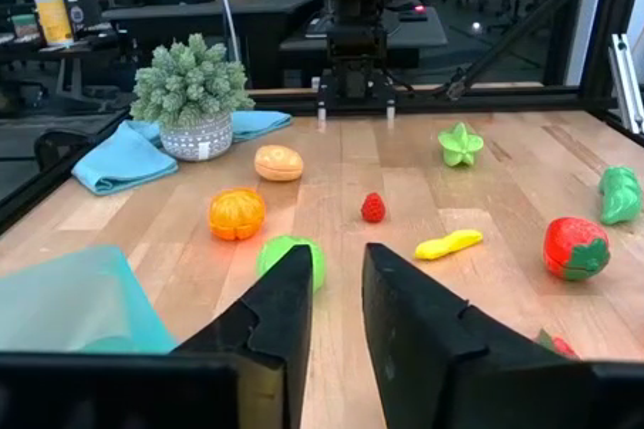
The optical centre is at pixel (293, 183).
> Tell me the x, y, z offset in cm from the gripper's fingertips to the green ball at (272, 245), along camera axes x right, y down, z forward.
(-2.6, 2.6, 23.0)
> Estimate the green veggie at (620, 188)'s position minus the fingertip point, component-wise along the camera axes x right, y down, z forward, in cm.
(28.5, -1.5, 30.3)
